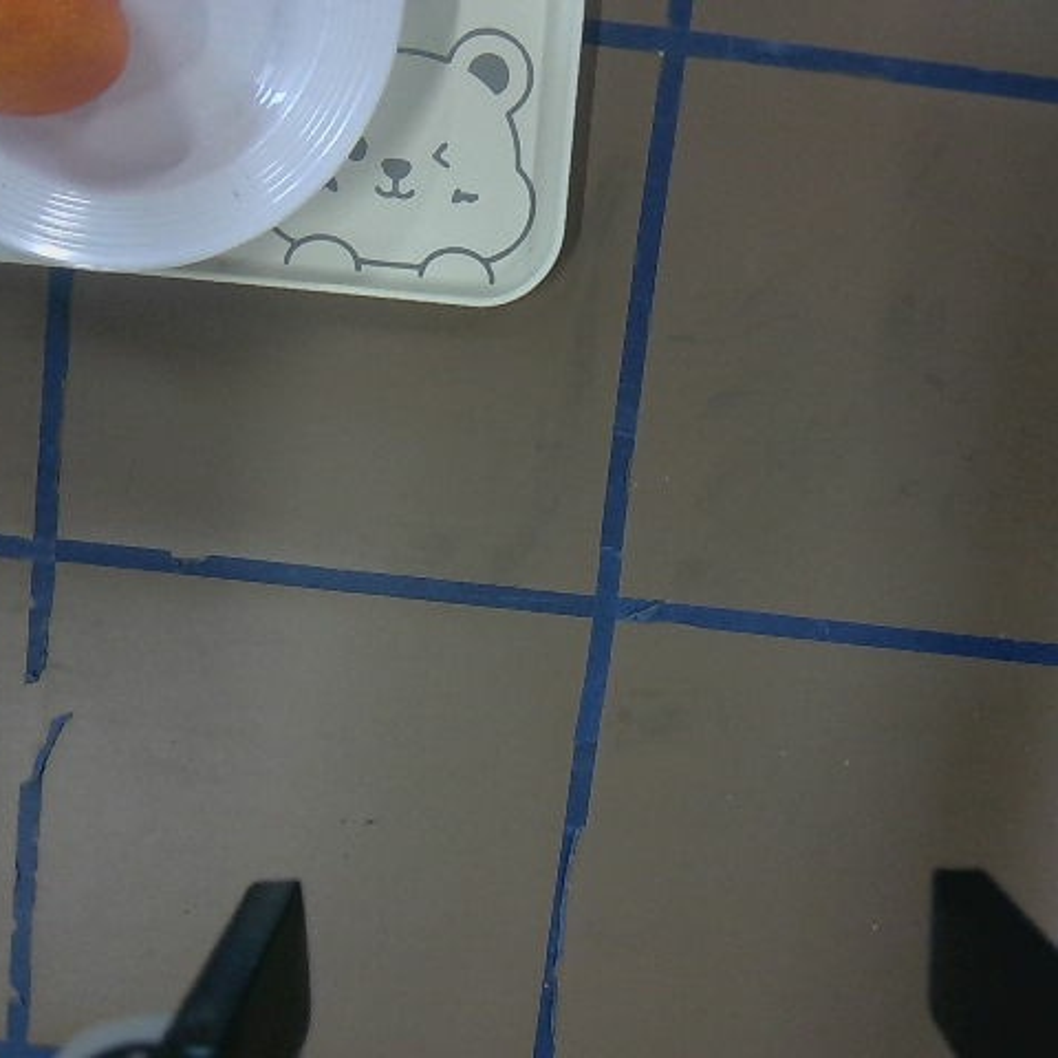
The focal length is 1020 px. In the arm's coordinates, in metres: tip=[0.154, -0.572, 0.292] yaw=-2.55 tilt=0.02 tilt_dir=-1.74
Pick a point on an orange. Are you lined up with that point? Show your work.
Orange: pixel (29, 56)
Spot straight below the gripper: (557, 608)
Error right in the picture ≈ -0.196 m
Error up in the picture ≈ 0.220 m
Picture right, in the arm's axes = (cos(yaw), sin(yaw)) = (cos(-2.55), sin(-2.55)) = (-0.830, -0.558)
Picture up, in the arm's axes = (-sin(yaw), cos(yaw)) = (0.558, -0.830)
Move = error right × picture right + error up × picture up = -0.196 × (-0.830, -0.558) + 0.220 × (0.558, -0.830) = (0.285, -0.073) m
New position = tip + move = (0.154, -0.572) + (0.285, -0.073) = (0.439, -0.645) m
Length of the move = √(0.285² + (-0.073)²) = 0.294 m
Lined up (within 0.02 m)? 0.294 ≥ 0.02, so no
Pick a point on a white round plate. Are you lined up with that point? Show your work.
White round plate: pixel (239, 104)
Spot straight below the gripper: (557, 608)
Error right in the picture ≈ -0.129 m
Error up in the picture ≈ 0.213 m
Picture right, in the arm's axes = (cos(yaw), sin(yaw)) = (cos(-2.55), sin(-2.55)) = (-0.830, -0.558)
Picture up, in the arm's axes = (-sin(yaw), cos(yaw)) = (0.558, -0.830)
Move = error right × picture right + error up × picture up = -0.129 × (-0.830, -0.558) + 0.213 × (0.558, -0.830) = (0.226, -0.105) m
New position = tip + move = (0.154, -0.572) + (0.226, -0.105) = (0.380, -0.677) m
Length of the move = √(0.226² + (-0.105)²) = 0.249 m
Lined up (within 0.02 m)? 0.249 ≥ 0.02, so no
